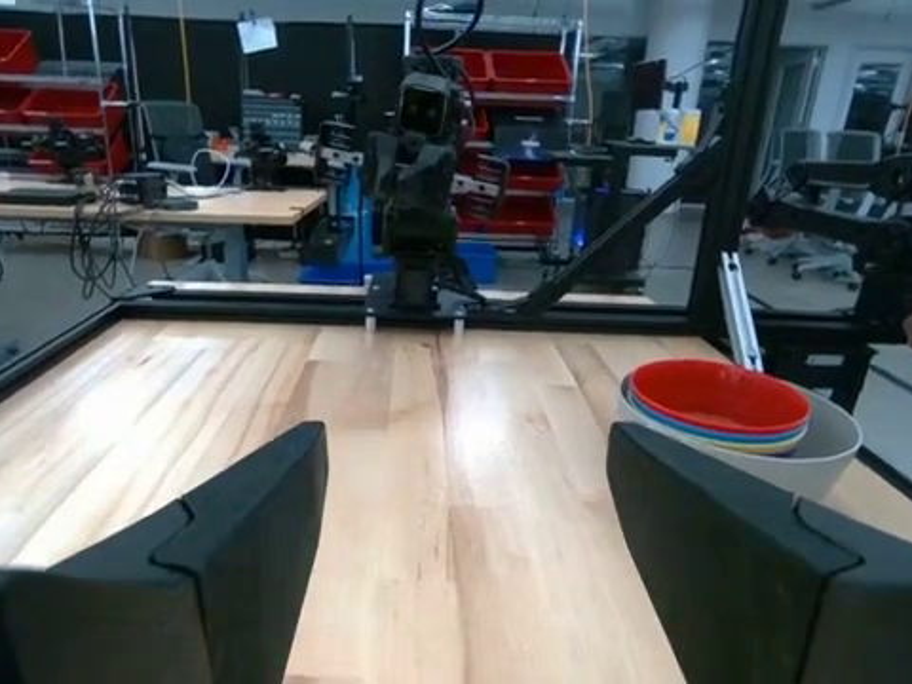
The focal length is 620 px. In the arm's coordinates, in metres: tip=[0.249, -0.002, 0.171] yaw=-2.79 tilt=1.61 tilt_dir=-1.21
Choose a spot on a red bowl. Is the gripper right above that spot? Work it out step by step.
Red bowl: pixel (724, 398)
Where the gripper would land: below the image
Offset right in the image: about 0.238 m
Offset up in the image: about 0.349 m
Image right, in the arm's axes = (cos(yaw), sin(yaw)) = (cos(-2.79), sin(-2.79)) = (-0.939, -0.344)
Image up, in the arm's axes = (-sin(yaw), cos(yaw)) = (0.344, -0.939)
Move = offset right * image right + offset up * image up = 0.238 * (-0.939, -0.344) + 0.349 * (0.344, -0.939) = (-0.103, -0.410) m
Target = tip + move = (0.249, -0.002) + (-0.103, -0.410) = (0.146, -0.412) m
Distance to move = sqrt((-0.103)^2 + (-0.410)^2) = 0.423 m
Lined up (within 0.02 m)? 0.423 >= 0.02, so no
